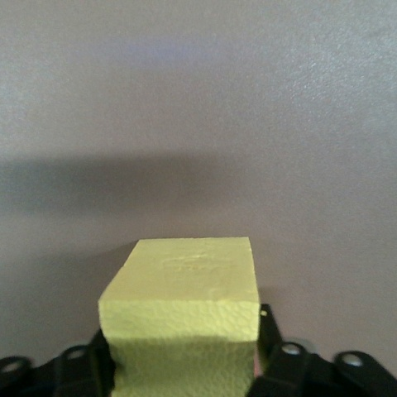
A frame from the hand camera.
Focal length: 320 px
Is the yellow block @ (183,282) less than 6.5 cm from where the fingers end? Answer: Yes.
